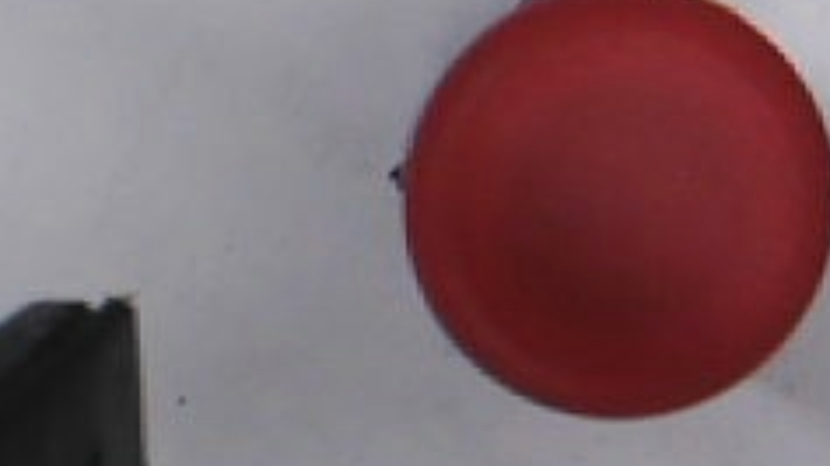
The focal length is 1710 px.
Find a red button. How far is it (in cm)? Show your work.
Position in the image: (618, 176)
Edges: (468, 353), (773, 48)
Size in pixels = √((773 − 468)² + (353 − 48)²) = 431 px
Physical size ≈ 3.7 cm
Distance from the camera = focal length × physical size / size in pixels = 1710 × 3.7 / 431 = 14.7 cm
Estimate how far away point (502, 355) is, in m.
0.149
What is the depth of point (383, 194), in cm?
22.1
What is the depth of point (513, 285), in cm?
14.9
